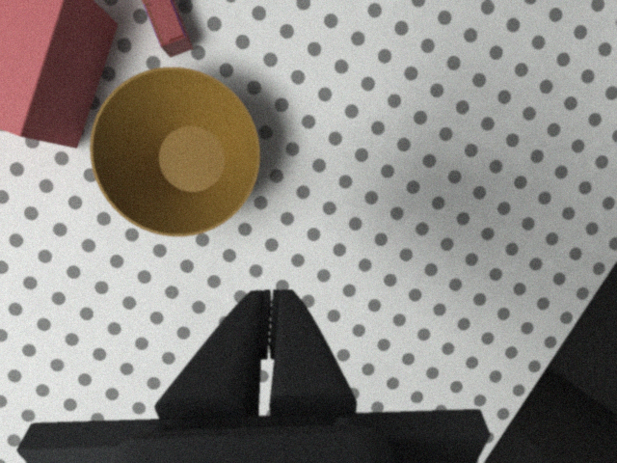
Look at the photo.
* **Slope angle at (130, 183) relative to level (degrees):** 57
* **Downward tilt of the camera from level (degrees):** 84
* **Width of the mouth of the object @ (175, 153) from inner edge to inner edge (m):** 0.092
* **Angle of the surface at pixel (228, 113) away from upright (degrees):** 33
